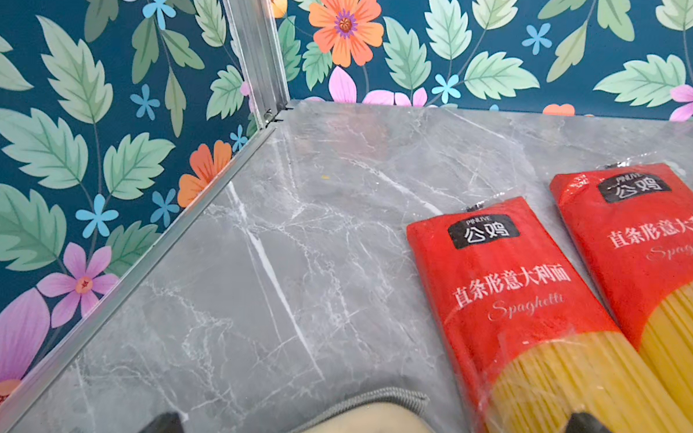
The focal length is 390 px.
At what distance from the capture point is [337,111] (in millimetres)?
438

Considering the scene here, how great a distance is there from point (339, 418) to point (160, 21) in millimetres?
366

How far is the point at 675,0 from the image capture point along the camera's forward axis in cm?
32.7

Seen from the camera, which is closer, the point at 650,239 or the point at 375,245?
the point at 650,239

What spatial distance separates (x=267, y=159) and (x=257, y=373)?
211 mm

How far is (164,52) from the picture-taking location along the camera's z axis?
37.8 cm

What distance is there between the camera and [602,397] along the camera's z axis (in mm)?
149

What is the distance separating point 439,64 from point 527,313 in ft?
1.056

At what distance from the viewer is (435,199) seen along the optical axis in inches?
11.97

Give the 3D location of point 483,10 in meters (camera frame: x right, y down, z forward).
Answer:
(0.140, -0.197, 0.384)

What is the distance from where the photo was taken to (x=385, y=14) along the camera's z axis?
420 millimetres

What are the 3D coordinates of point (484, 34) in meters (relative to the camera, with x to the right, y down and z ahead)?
(0.146, -0.179, 0.396)

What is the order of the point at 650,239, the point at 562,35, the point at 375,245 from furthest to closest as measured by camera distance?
the point at 562,35 > the point at 375,245 > the point at 650,239

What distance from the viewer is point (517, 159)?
1.085ft

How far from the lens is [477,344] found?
17.9 cm

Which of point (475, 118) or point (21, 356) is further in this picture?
point (475, 118)

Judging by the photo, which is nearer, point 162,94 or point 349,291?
point 349,291

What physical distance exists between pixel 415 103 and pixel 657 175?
0.898 ft

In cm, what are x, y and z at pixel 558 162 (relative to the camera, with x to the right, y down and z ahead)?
(18.4, -4.4, 32.1)

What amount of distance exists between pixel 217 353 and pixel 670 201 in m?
0.284

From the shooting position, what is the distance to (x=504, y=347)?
171mm

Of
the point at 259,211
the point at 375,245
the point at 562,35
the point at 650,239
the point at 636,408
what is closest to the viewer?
the point at 636,408

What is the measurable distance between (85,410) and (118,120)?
22.0cm
